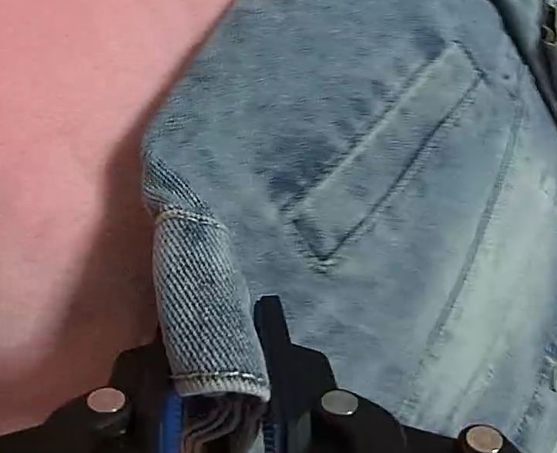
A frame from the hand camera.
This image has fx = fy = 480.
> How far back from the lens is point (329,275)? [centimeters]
15.0 centimeters, roughly.
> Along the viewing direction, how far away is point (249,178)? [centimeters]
13.8 centimeters or so.
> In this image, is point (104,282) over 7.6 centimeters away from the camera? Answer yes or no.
Yes
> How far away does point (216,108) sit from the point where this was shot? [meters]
0.135 meters.
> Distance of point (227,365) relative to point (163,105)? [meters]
They're about 0.076 meters apart.
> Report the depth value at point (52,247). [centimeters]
Point (52,247) sits about 11.2 centimeters away.
